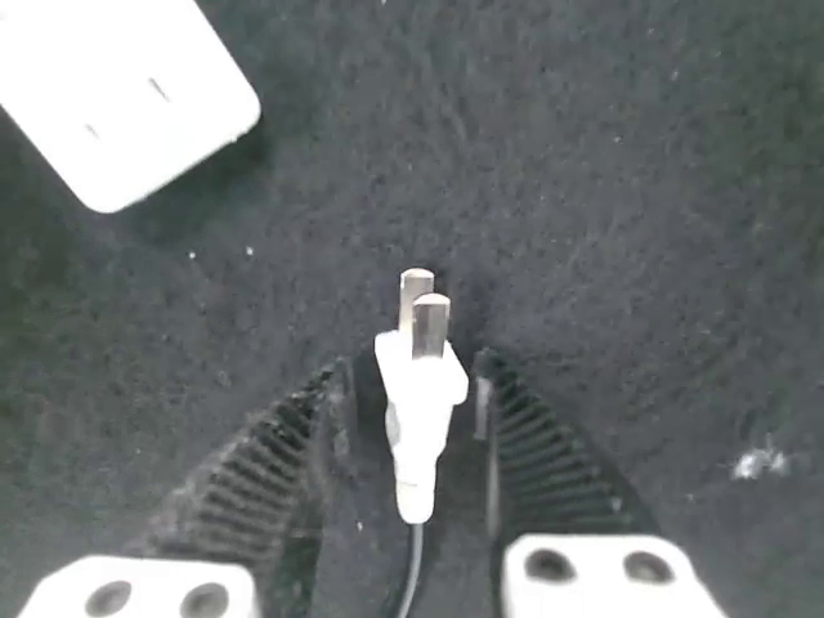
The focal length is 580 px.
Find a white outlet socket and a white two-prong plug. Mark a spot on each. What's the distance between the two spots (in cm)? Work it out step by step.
White outlet socket: pixel (126, 90), depth ≈ 9.0 cm
White two-prong plug: pixel (421, 372), depth ≈ 10.9 cm
Gap across the image ≈ 6.5 cm
Depth gap = 10.9 − 9.0 = 1.9 cm
Distance = √(gap across the image² + depth gap²) = √(6.5² + 1.9²) = 6.8 cm
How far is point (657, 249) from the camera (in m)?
0.118
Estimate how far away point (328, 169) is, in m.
0.110
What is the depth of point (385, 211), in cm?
11.3
